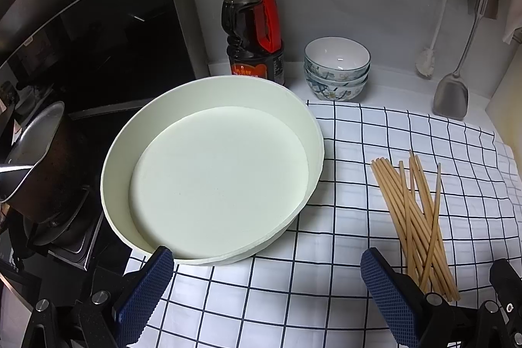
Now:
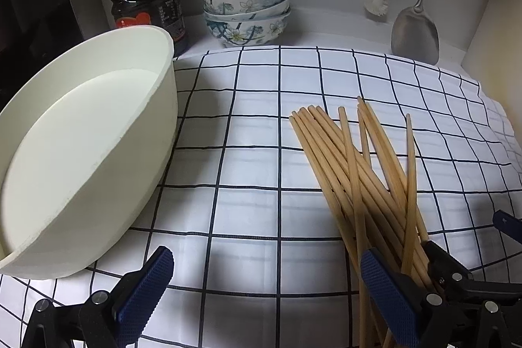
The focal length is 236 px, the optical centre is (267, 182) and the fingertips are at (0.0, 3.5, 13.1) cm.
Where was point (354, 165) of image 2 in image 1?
[406, 198]
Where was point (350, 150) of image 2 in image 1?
[405, 189]
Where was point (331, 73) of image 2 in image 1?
[393, 131]
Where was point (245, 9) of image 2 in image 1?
[342, 78]
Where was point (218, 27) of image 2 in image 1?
[319, 86]
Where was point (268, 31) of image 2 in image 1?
[353, 93]
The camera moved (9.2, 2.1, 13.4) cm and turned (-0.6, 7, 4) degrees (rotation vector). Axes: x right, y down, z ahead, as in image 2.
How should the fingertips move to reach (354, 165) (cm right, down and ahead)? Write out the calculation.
Match in image 1: (406, 198)
Lens distortion: too large to triangulate
Estimated depth ≈ 17.7 cm
Right of the camera ≈ 6.9 cm
Down from the camera ≈ -1.3 cm
From the fingertips = (right, down, depth) - fingertips = (6.9, -1.3, 17.7) - (0.0, 3.5, 13.1) = (6.9, -4.8, 4.6) cm
Is that point where the fingertips would close? no
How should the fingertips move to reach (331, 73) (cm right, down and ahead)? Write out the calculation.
Match in image 1: (393, 131)
Lens distortion: significant, but it mostly cancels in the depth
Without the rotation = (393, 131) rotated by (0.6, -7, -4) degrees = (355, 124)
Disparity in y = 124 - 73 = 51 px
Pixels from centre = 124 - 182 = -58 px
Depth = (focal length × move down - pixels from centre × move ahead) / disparity = (236 × 2.1 - (-58) × 13.4) / 51 = (495.6 - (-777.2)) / 51 = 1272.8 / 51 = 25.0 cm
Right of the camera ≈ 7.5 cm
Down from the camera ≈ -12.9 cm
From the fingertips = (right, down, depth) - fingertips = (7.5, -12.9, 25.0) - (0.0, 3.5, 13.1) = (7.5, -16.4, 11.9) cm
Is that point where the fingertips would close? no
